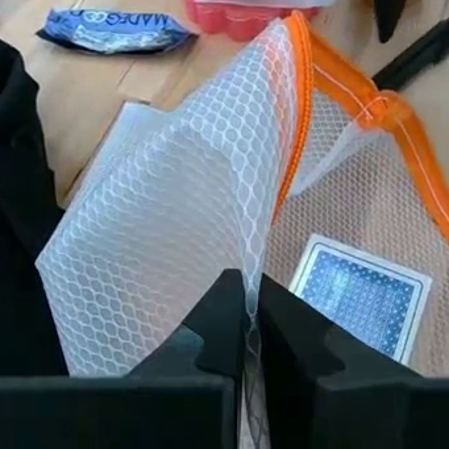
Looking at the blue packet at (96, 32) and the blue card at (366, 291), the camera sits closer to the blue card.
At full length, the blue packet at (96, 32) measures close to 0.134 meters.
